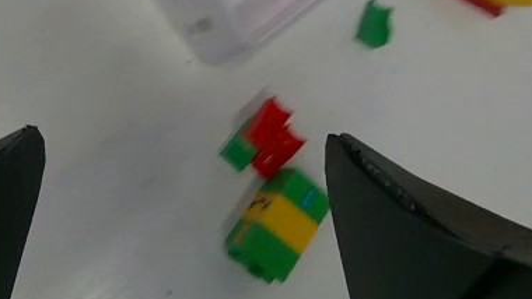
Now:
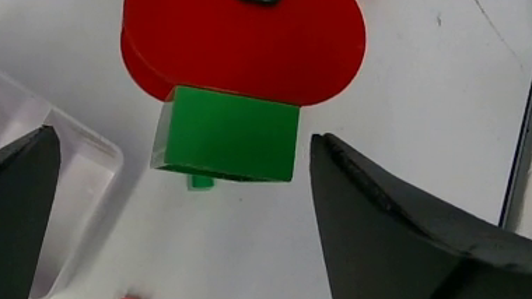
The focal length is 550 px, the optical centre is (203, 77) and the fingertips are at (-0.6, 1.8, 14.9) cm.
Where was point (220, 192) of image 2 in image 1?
[379, 57]
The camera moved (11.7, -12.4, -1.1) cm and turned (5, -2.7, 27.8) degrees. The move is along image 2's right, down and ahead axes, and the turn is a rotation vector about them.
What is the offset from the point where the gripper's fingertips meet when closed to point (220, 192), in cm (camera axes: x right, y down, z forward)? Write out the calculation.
Same point in image 1: (379, 57)
Lens distortion: small
Without the rotation = (379, 57) rotated by (-5, 2.7, -27.8) degrees = (387, 16)
Disparity in y = 16 - 192 = -176 px
Pixels from centre = 16 - 77 = -61 px
Depth = (focal length * move down - pixels from centre * move ahead) / disparity = (550 * (-12.4) - (-61) * (-1.1)) / (-176) = (-6820 - 67.1) / (-176) = -6887.1 / (-176) = 39.1 cm
Right of the camera = (x - centre x) * depth / focal length = (220 - 203) * 39.1 / 550 = 1.2 cm
Down from the camera = (y - centre y) * depth / focal length = (192 - 77) * 39.1 / 550 = 8.2 cm
Offset = (right, down, depth) - fingertips = (1.2, 8.2, 39.1) - (-0.6, 1.8, 14.9) = (1.8, 6.4, 24.2) cm
Between the fingers? no
